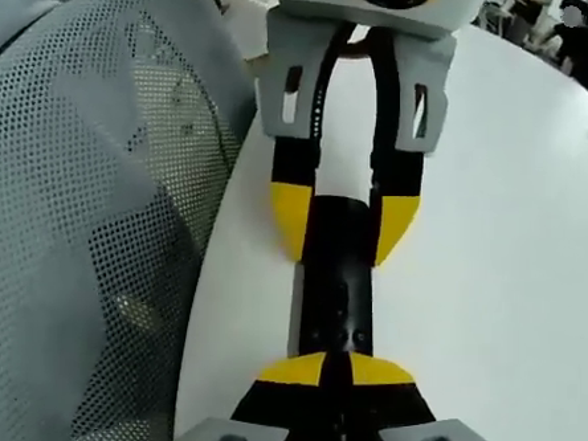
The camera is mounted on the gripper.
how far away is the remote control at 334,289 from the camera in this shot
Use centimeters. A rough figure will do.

14 cm

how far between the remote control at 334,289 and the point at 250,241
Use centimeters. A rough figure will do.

6 cm

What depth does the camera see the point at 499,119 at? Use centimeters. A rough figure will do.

26 cm

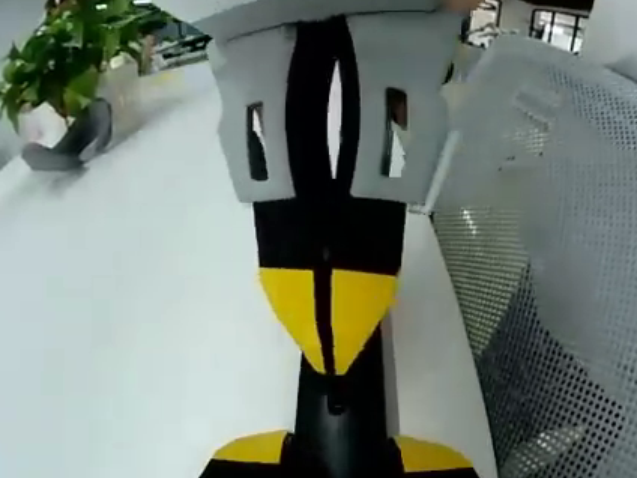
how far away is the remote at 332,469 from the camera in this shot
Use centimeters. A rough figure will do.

9 cm

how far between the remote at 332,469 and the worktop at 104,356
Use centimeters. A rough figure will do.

15 cm

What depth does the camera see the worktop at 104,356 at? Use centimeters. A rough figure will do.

15 cm

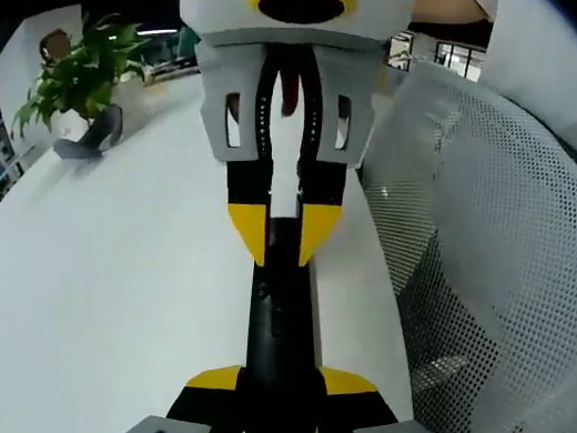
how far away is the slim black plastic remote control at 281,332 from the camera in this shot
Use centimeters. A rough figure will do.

12 cm

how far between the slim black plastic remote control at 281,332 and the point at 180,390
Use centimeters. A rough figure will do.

7 cm

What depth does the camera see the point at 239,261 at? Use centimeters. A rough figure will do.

17 cm

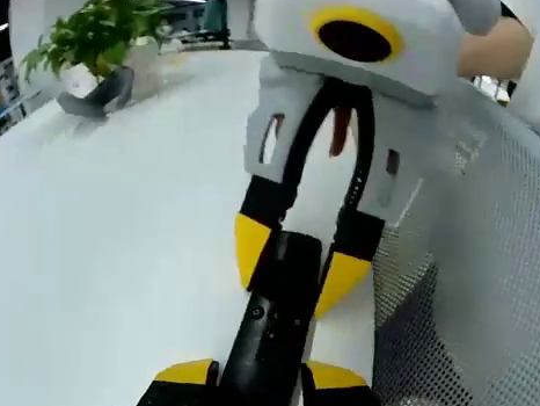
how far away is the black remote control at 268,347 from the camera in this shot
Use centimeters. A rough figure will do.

11 cm

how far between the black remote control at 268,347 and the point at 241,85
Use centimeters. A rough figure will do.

55 cm

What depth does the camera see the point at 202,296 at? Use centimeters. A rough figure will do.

14 cm

